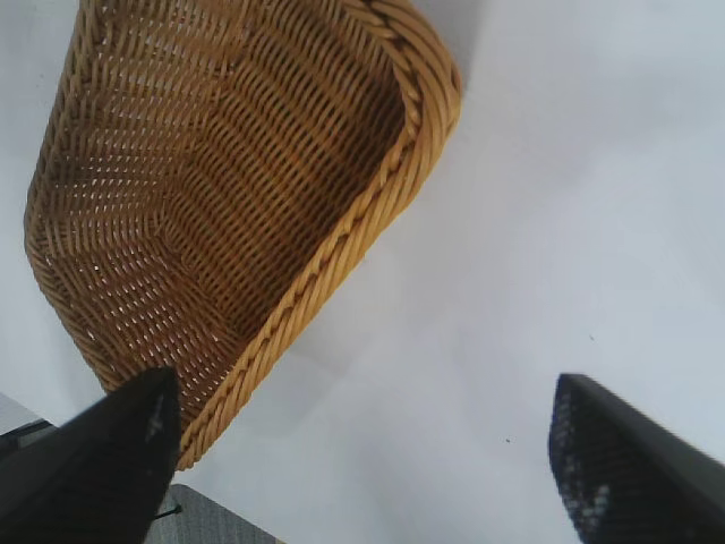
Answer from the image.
Give me the range from the camera to the spot at (374,338). Report lengths in millimetres. 314
The spot at (374,338) is how far from the spot at (229,307) (millimetres)? 105
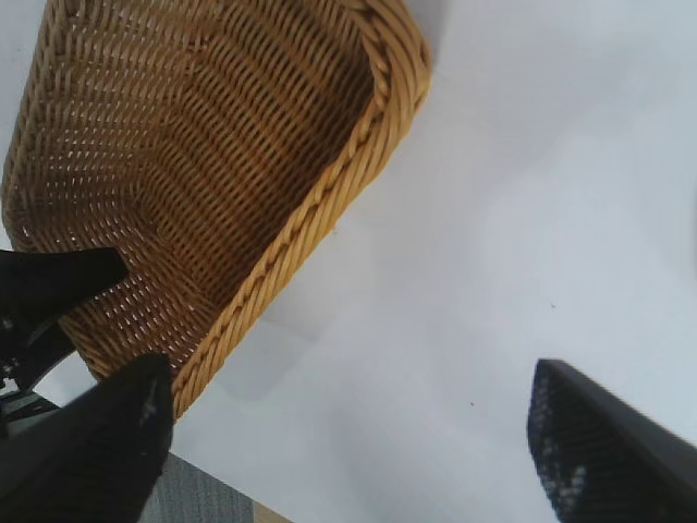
Give me the range from the camera to the spot at (107,40). Report lengths in millimetres. 286
The spot at (277,34) is how far from the spot at (130,404) (millimetres)? 242
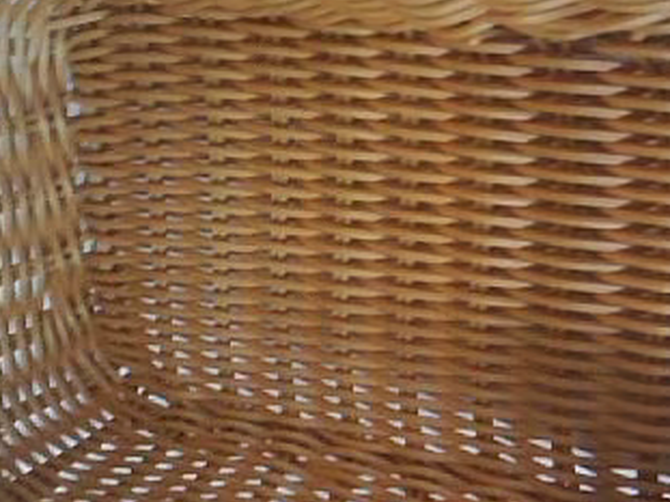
Give me the range from the camera to the spot at (289,9). Report lengths in millimetres. 291
The spot at (393,33) is how far from the spot at (304,384) (millimetres)? 108
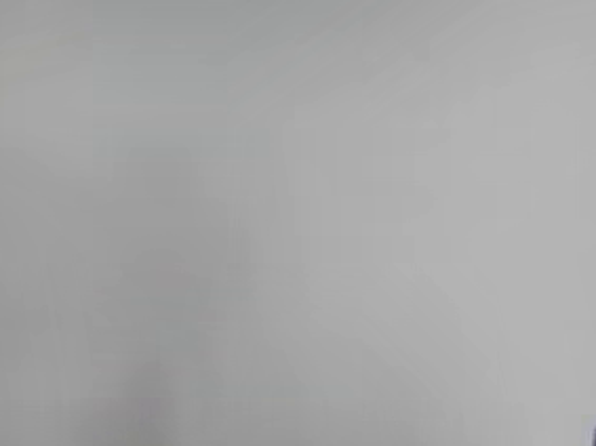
Give me the range from the camera to the spot at (491,440). Report lengths in millimetres. 336
The spot at (498,203) is how far from the spot at (177,167) (millimetres)? 108
